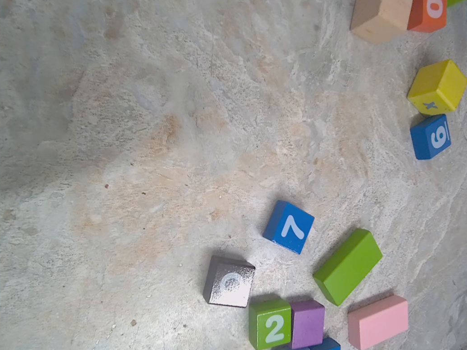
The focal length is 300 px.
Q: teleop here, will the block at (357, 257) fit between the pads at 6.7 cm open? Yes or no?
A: Yes
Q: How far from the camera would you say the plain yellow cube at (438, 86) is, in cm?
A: The plain yellow cube at (438, 86) lies at roughly 24.7 cm from the camera.
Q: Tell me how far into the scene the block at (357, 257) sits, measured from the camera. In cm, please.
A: The block at (357, 257) has a depth from the camera of 25.1 cm.
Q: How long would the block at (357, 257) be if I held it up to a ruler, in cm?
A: Physically, the block at (357, 257) is about 6.1 cm in length.
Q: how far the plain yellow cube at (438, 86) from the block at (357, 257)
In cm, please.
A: The straight-line distance between the plain yellow cube at (438, 86) and the block at (357, 257) is 14.7 cm.
